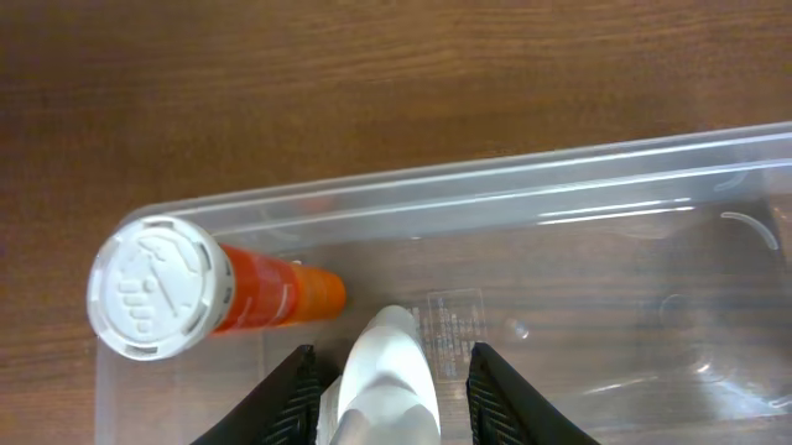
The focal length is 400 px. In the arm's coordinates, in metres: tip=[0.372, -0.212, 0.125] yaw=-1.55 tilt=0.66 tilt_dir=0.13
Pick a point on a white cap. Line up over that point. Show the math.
White cap: at (161, 284)
Going straight down, the gripper lands at: (416, 330)
Gap right in the image ≈ -0.054 m
Gap up in the image ≈ 0.019 m
Image right, in the arm's axes = (cos(yaw), sin(yaw)) = (cos(-1.55), sin(-1.55)) = (0.021, -1.000)
Image up, in the arm's axes = (-sin(yaw), cos(yaw)) = (1.000, 0.021)
Move = gap right · image right + gap up · image up = -0.054 · (0.021, -1.000) + 0.019 · (1.000, 0.021) = (0.018, 0.054) m
New position = tip + move = (0.372, -0.212) + (0.018, 0.054) = (0.390, -0.158) m
Distance to move = √(0.018² + 0.054²) = 0.057 m
Lined up to begin with (within 0.02 m)? 0.057 ≥ 0.02, so no
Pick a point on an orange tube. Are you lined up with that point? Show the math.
Orange tube: at (287, 294)
Going straight down, the gripper lands at: (416, 330)
Gap right in the image ≈ -0.042 m
Gap up in the image ≈ 0.018 m
Image right, in the arm's axes = (cos(yaw), sin(yaw)) = (cos(-1.55), sin(-1.55)) = (0.021, -1.000)
Image up, in the arm's axes = (-sin(yaw), cos(yaw)) = (1.000, 0.021)
Move = gap right · image right + gap up · image up = -0.042 · (0.021, -1.000) + 0.018 · (1.000, 0.021) = (0.017, 0.042) m
New position = tip + move = (0.372, -0.212) + (0.017, 0.042) = (0.389, -0.170) m
Distance to move = √(0.017² + 0.042²) = 0.045 m
Lined up (within 0.02 m)? 0.045 ≥ 0.02, so no
